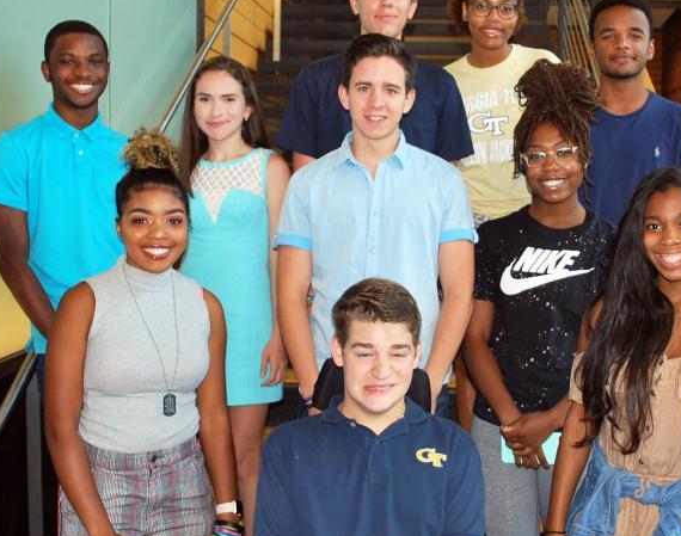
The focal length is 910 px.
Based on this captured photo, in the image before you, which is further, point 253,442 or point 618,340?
point 253,442

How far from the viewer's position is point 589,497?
82.1 inches

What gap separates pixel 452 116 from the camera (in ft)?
9.05

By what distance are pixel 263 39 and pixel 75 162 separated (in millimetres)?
5102

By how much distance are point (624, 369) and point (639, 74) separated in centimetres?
134

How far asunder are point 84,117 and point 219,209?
508 millimetres

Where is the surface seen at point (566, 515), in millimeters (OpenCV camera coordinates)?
(541, 591, 2154)

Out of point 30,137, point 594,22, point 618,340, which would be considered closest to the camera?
point 618,340

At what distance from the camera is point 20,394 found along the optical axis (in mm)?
2865

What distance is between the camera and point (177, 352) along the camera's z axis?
2.20 meters

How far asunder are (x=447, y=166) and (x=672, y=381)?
82 cm

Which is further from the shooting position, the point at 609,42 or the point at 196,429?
the point at 609,42

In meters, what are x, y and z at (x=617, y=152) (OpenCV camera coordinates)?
(0.89, -0.37, 2.90)

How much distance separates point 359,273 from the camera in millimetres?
2384

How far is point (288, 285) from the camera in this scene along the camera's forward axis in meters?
2.43

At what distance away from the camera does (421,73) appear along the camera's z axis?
2.76 metres

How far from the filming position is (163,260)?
225 cm

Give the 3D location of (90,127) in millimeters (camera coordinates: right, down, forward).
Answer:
(-759, -428, 2780)

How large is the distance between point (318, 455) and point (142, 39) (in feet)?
11.4

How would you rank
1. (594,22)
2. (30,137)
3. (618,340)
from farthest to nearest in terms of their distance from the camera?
(594,22) > (30,137) > (618,340)

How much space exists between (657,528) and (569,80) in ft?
4.20

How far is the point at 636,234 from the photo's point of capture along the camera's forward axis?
2.13 meters

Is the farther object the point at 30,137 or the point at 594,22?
the point at 594,22
